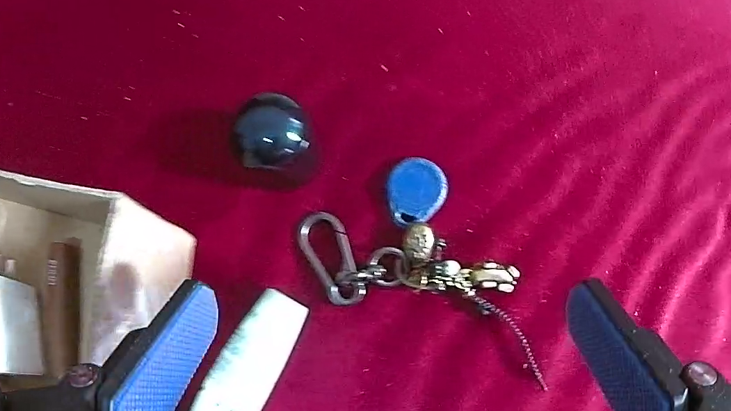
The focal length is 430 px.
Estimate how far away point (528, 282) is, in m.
0.182
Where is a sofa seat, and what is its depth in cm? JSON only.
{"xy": [611, 95], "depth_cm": 21.4}
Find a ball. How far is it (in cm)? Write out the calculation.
Location: (272, 140)
Opposite edges: (258, 95), (283, 166)
Size in pixels = √((283 − 258)² + (166 − 95)²) = 75 px
Real size ≈ 3.2 cm
Distance from the camera = focal length × real size / size in pixels = 430 × 3.2 / 75 = 18.3 cm
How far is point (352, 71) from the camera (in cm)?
21.8
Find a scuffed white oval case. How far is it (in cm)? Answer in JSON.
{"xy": [243, 373], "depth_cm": 15.1}
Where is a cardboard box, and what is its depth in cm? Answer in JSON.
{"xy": [139, 234], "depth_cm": 13.8}
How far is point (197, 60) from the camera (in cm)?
22.1
